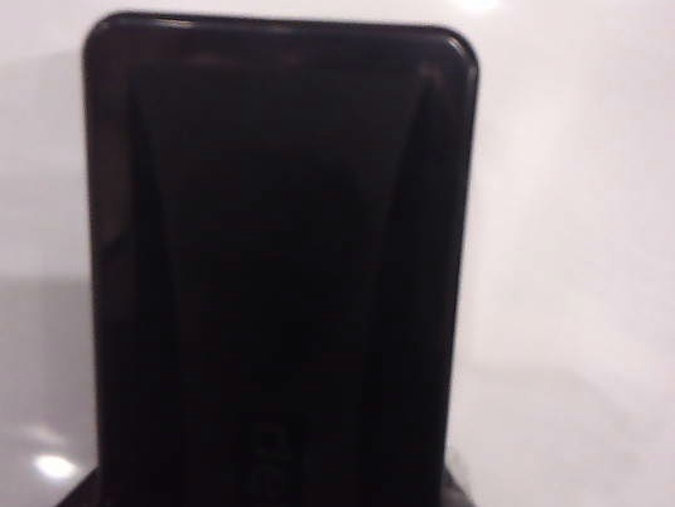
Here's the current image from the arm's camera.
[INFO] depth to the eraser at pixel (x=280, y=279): 3.3 in.
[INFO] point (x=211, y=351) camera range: 3.4 in.
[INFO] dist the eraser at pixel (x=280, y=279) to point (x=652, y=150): 3.8 in.
